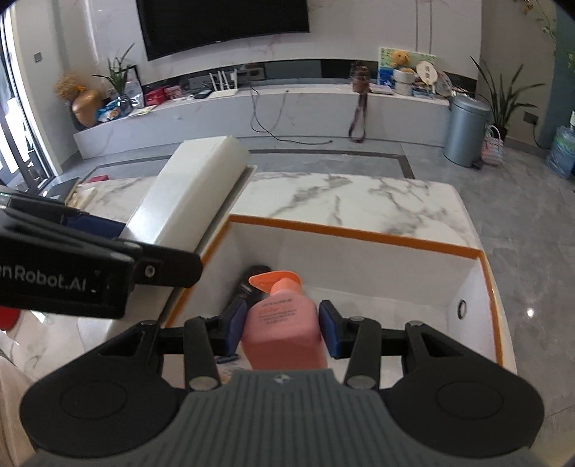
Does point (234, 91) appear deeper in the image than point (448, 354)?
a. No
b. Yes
b
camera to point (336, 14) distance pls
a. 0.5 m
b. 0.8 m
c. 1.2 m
c
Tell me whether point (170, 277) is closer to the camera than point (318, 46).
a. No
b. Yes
b
